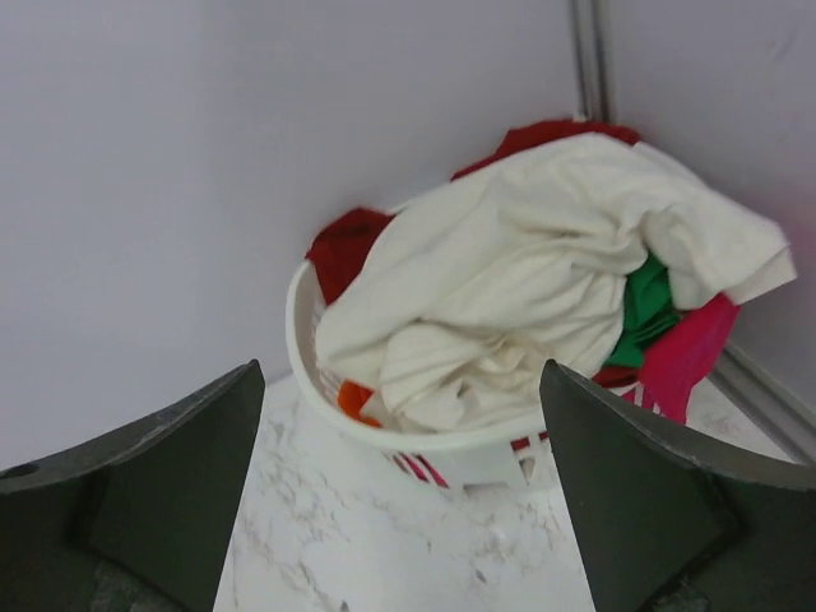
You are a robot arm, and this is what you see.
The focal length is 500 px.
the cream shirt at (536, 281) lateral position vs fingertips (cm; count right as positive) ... +8.7
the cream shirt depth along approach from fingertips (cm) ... 14.0
